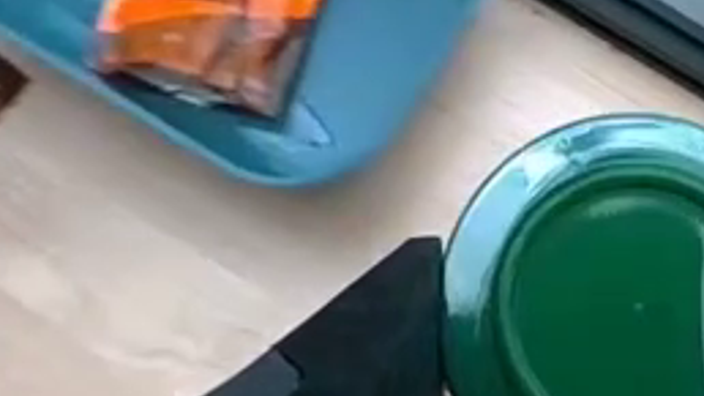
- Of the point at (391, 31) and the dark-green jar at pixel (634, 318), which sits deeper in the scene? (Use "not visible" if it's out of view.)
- the point at (391, 31)
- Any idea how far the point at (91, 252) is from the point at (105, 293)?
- 1.6 cm
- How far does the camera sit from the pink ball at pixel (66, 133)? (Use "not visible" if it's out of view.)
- not visible
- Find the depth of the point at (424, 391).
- 7.7 cm
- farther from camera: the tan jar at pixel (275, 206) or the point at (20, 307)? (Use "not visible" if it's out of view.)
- not visible
